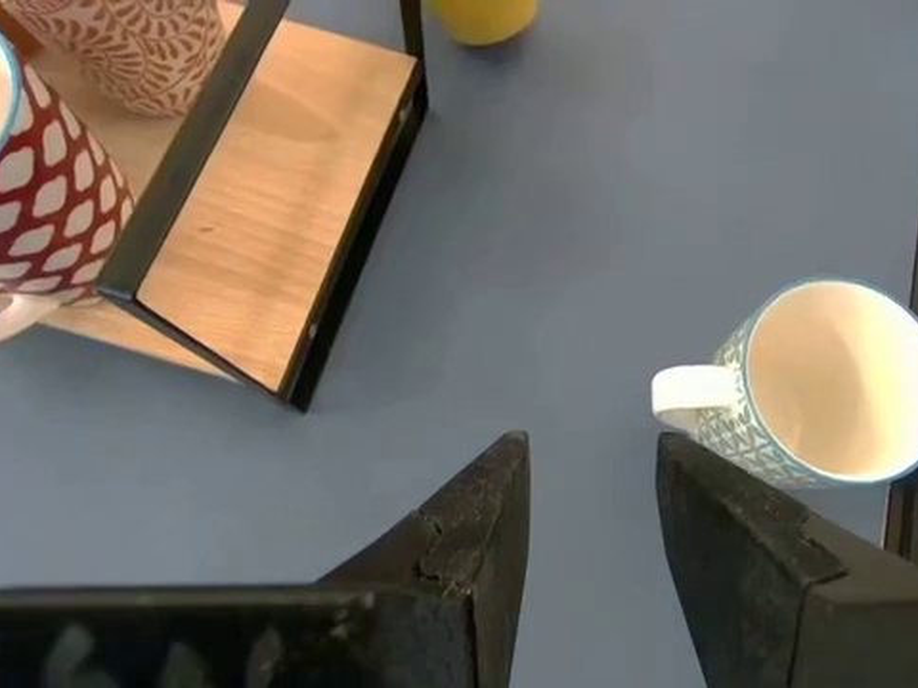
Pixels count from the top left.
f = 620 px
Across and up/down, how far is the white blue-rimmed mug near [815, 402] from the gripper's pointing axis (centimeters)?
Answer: Right by 12.3 cm / down by 7.0 cm.
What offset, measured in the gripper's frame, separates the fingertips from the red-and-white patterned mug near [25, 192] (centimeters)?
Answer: Left by 18.7 cm / up by 3.5 cm / forward by 11.9 cm.
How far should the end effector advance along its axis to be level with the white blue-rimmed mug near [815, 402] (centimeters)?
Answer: About 17.6 cm.
